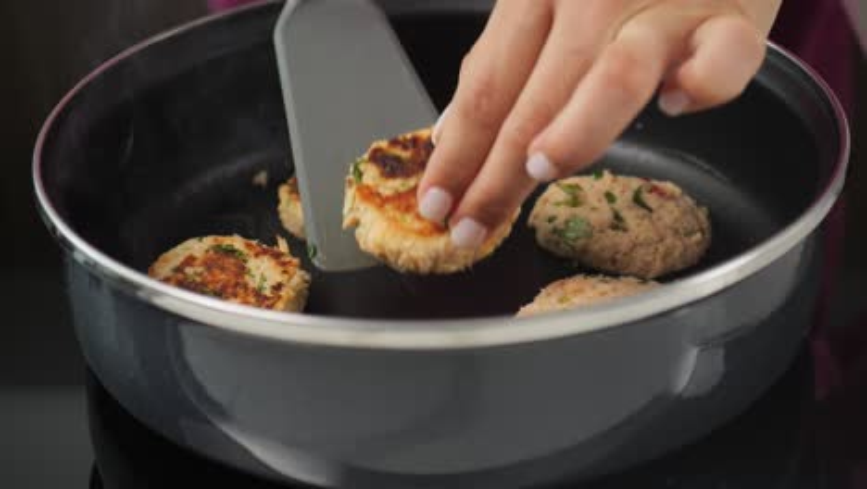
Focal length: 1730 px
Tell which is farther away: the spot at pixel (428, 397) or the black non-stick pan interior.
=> The black non-stick pan interior.
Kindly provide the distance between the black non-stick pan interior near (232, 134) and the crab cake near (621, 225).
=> About 153 mm.
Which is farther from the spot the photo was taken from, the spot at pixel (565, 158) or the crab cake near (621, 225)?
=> The crab cake near (621, 225).
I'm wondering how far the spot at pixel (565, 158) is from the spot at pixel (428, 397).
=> About 72 mm.
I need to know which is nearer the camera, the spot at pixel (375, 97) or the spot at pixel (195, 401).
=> The spot at pixel (195, 401).
